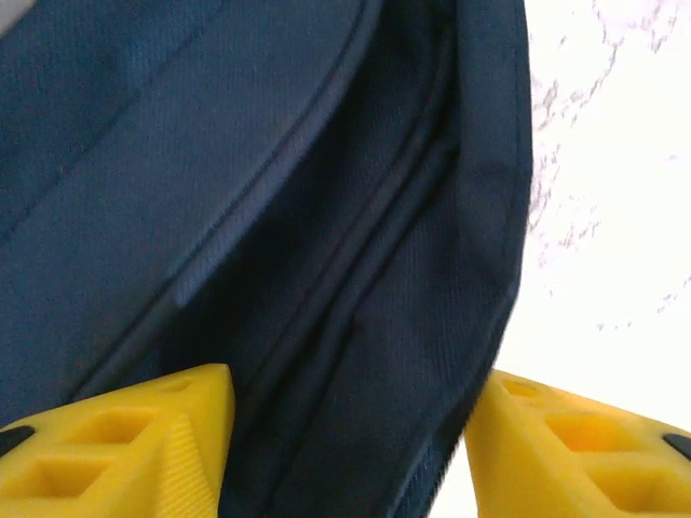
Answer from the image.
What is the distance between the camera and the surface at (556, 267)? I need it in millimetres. 182 millimetres.
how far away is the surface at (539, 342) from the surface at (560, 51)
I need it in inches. 5.1 inches.
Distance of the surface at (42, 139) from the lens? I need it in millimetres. 135 millimetres.
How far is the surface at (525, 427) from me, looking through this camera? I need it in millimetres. 67 millimetres.
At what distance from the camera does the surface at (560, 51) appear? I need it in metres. 0.186 metres.
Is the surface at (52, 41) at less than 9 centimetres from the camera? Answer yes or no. No.
